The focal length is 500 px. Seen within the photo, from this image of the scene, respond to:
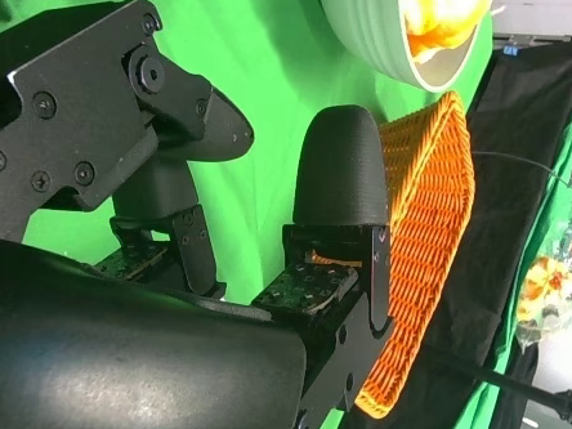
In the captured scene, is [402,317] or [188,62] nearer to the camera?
[188,62]

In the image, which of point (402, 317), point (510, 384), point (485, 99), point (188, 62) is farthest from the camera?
point (485, 99)

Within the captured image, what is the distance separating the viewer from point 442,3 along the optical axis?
362 mm

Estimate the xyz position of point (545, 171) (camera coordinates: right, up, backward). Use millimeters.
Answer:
(547, 90, -1024)

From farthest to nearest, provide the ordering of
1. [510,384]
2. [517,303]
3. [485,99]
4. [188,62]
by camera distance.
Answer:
[485,99], [517,303], [510,384], [188,62]

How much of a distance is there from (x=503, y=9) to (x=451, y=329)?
2.310m

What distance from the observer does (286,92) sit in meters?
0.387

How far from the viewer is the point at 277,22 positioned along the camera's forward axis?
361 mm

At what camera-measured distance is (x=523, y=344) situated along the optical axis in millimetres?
1074

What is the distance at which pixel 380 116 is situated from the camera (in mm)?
531

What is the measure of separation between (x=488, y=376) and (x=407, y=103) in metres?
0.558

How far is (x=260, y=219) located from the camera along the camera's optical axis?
1.282 ft

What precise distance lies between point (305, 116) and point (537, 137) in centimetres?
85.0

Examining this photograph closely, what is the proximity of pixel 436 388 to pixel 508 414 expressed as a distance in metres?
0.364

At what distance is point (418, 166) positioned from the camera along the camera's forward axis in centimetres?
41.1

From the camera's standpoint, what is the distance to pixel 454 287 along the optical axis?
3.325 feet

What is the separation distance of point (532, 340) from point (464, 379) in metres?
0.255

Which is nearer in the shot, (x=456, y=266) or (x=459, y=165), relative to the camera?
(x=459, y=165)

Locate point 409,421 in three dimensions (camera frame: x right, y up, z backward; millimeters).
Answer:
(228, -384, -904)

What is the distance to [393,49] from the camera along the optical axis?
33.6cm

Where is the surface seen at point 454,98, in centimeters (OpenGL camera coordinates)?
(15.6, 10.7, -45.7)

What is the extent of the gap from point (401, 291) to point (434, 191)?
0.123 m
